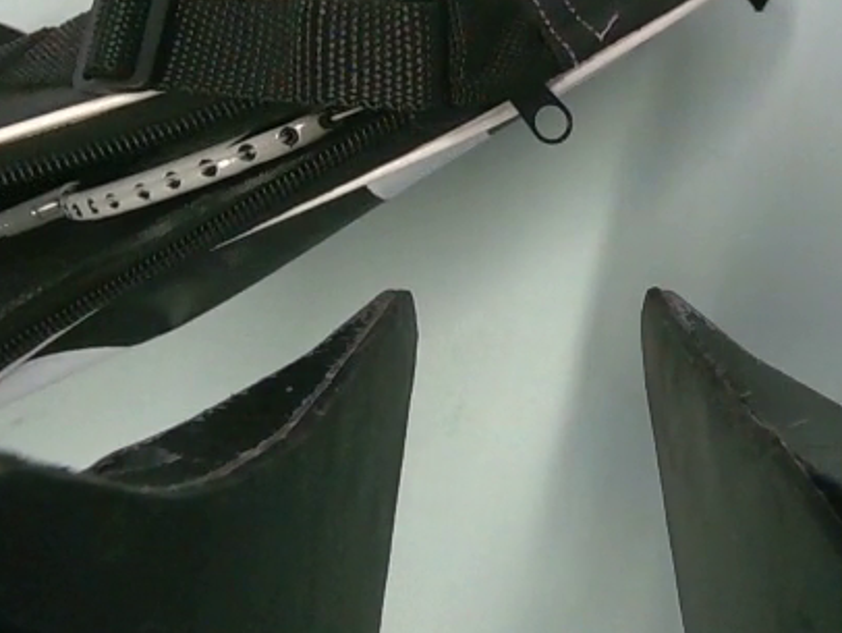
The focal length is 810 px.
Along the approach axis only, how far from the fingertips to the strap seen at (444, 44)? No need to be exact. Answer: 1 inch
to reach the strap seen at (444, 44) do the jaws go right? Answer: nope
